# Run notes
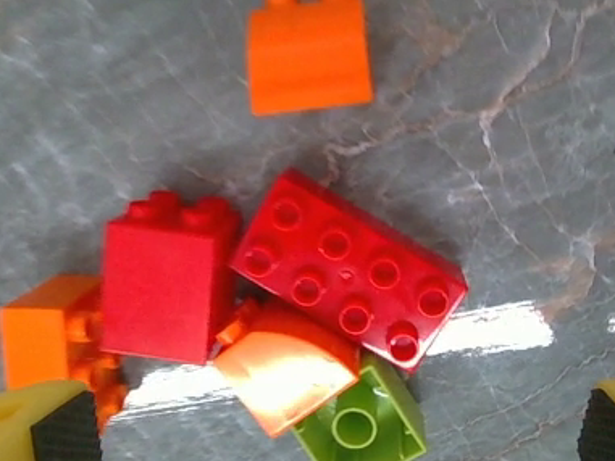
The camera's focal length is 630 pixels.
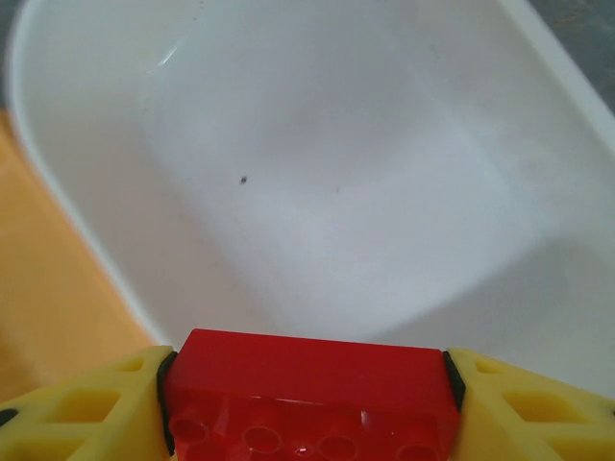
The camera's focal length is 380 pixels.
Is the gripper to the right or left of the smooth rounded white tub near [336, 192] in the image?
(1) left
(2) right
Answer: 1
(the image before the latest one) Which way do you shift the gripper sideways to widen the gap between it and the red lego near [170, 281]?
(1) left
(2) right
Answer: 2
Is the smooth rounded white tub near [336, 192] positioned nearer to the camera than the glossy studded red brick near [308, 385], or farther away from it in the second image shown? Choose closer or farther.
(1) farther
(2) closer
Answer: 1
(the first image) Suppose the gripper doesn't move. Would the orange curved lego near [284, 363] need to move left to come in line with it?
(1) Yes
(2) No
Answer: 2
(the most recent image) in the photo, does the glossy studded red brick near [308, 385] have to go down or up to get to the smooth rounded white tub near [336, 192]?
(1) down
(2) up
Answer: 2
